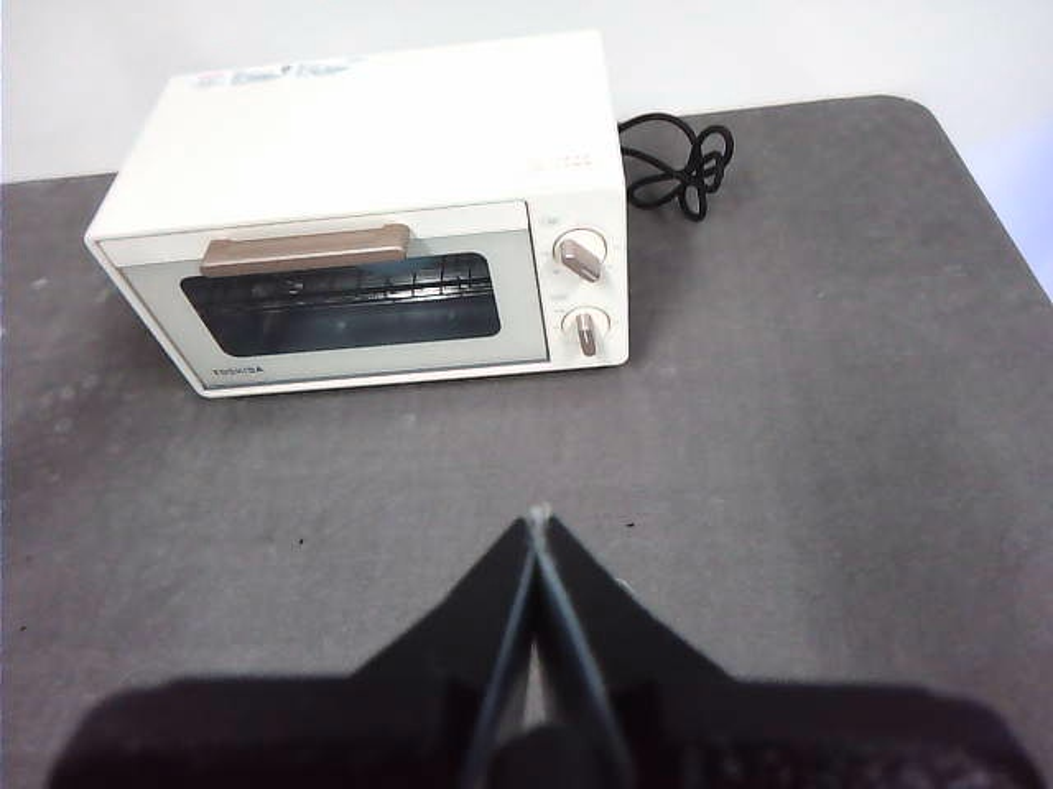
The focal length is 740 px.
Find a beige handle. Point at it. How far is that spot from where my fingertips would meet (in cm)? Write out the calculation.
Where the fingertips would meet: at (538, 535), depth: about 13.4 cm
Beige handle: at (382, 245), depth: about 47.3 cm
Ahead = object depth - fingertip depth = 47.3 - 13.4 = 33.9 cm
Right of the fingertips: about -10.0 cm
Down from the fingertips: about -11.9 cm
Distance = sqrt(ahead^2 + right^2 + down^2) = sqrt(33.9^2 + (-10.0)^2 + (-11.9)^2) = 37.3 cm
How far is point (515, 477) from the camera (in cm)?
57.9
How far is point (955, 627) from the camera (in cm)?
47.9
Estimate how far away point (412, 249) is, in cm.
50.5
